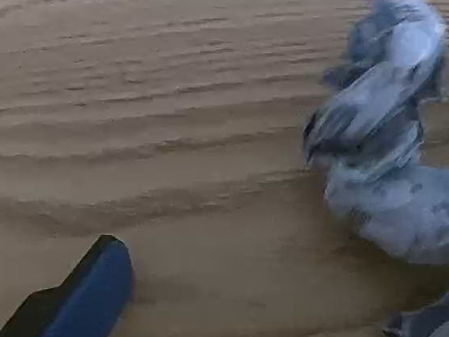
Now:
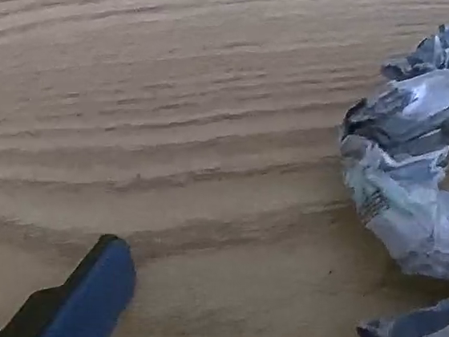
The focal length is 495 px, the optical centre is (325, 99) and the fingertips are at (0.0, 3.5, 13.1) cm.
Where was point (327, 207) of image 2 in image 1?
[287, 176]
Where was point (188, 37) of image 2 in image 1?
[155, 14]
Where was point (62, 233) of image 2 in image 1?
[36, 203]
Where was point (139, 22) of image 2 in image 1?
[109, 1]
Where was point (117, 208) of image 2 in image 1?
[87, 179]
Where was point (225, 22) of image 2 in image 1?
out of view
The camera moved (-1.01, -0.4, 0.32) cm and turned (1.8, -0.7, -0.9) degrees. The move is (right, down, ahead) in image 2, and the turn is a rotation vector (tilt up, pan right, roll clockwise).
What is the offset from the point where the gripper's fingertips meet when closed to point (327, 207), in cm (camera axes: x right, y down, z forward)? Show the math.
Same point in image 1: (287, 176)
Lens distortion: small
Without the rotation = (287, 176) rotated by (-1.8, 0.7, 0.9) degrees = (292, 191)
Parallax in x = 292 - 327 = -35 px
Pixels from centre = 292 - 325 = -33 px
Depth = (focal length * move right - pixels from centre * move ahead) / parallax = (495 * (-1.01) - (-33) * 0.32) / (-35) = (-499.95 - (-10.56)) / (-35) = -489.39 / (-35) = 14.0 cm
Right of the camera = (x - centre x) * depth / focal length = (327 - 325) * 14.0 / 495 = 0.1 cm
Down from the camera = (y - centre y) * depth / focal length = (207 - 99) * 14.0 / 495 = 3.1 cm
Offset = (right, down, depth) - fingertips = (0.1, 3.1, 14.0) - (0.0, 3.5, 13.1) = (0.1, -0.4, 0.9) cm
Is that point where the fingertips would close? maybe
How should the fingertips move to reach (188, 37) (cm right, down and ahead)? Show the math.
Same point in image 1: (155, 14)
Lens distortion: too large to triangulate
Depth ~ 15.5 cm
Right of the camera ~ -4.5 cm
Down from the camera ~ -2.0 cm
Offset = (right, down, depth) - fingertips = (-4.5, -2.0, 15.5) - (0.0, 3.5, 13.1) = (-4.5, -5.5, 2.4) cm
Is that point where the fingertips would close? no
